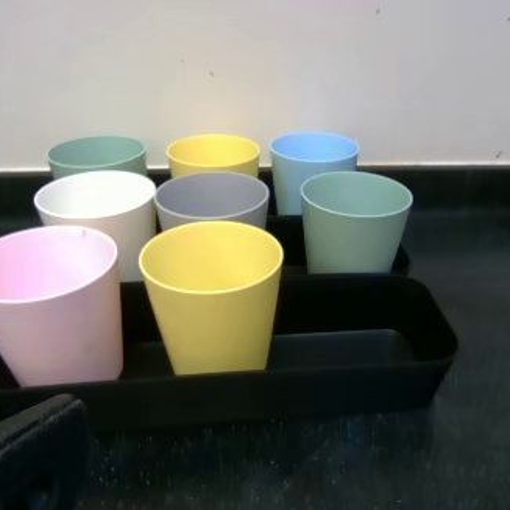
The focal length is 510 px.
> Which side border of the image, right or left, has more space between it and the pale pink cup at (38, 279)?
right
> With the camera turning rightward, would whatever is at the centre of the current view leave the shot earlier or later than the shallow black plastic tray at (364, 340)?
earlier
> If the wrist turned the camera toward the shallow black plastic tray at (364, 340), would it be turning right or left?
right
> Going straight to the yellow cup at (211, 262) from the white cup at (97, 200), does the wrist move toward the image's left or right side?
right
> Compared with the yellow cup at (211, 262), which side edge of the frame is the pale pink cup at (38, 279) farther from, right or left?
right
